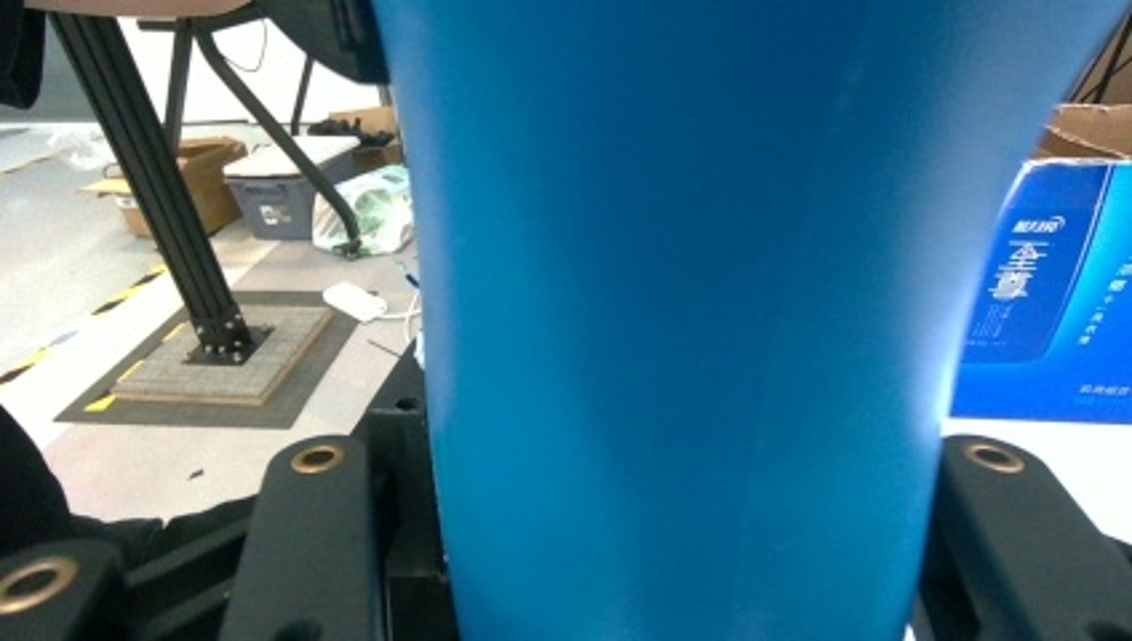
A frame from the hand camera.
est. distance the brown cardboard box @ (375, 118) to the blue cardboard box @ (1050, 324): 2.971 metres.
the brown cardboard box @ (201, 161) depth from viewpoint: 2.183 metres.
